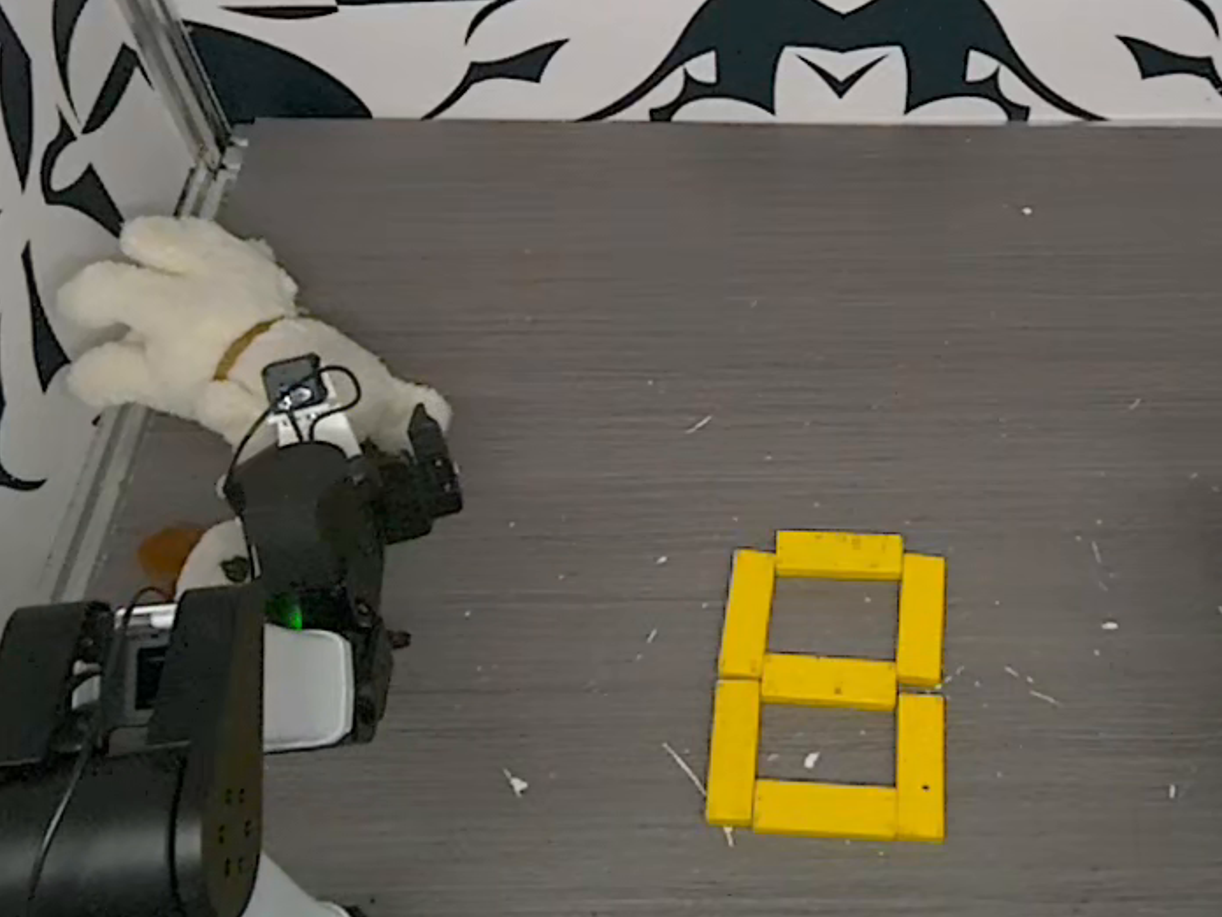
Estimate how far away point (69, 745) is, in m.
0.52
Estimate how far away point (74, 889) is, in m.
0.45
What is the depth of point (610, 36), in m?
1.19
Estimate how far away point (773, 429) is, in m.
1.03
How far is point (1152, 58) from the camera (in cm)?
122.0
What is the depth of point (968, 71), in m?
1.23
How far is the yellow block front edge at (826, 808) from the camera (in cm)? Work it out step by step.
Opposite edges: (754, 808), (899, 808)
Physical size ≈ 9.2 cm
Size in the image = 899 − 754 = 145 px
Focal length ≈ 1330 px
Depth = focal length × physical size ÷ size in the image = 1330 × 9.2 ÷ 145 = 84.4 cm
